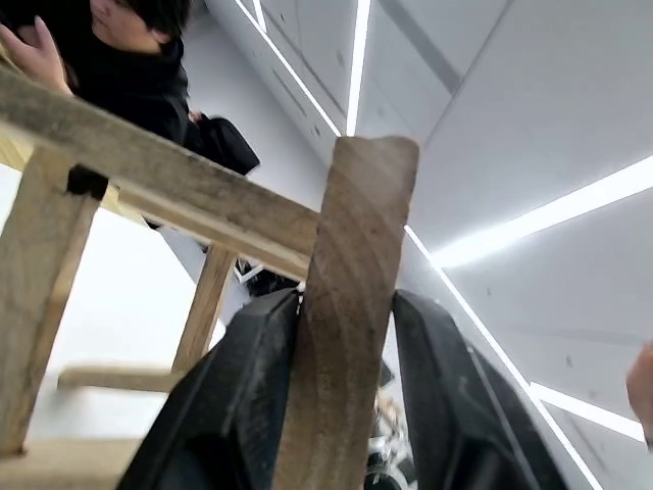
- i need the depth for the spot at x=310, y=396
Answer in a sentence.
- The spot at x=310, y=396 sits about 9.0 cm away.
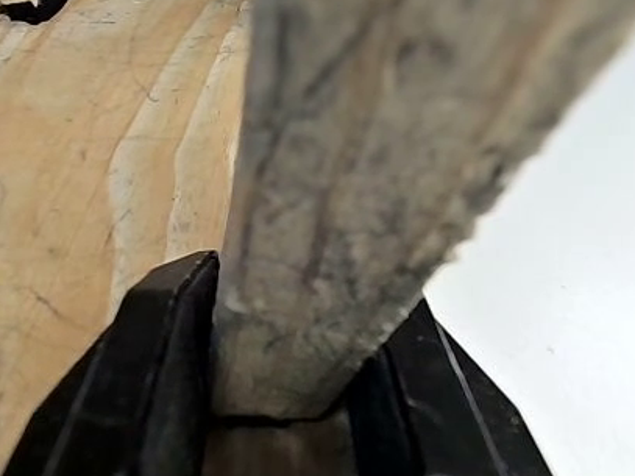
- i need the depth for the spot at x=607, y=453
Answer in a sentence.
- The spot at x=607, y=453 sits about 9.1 cm away.
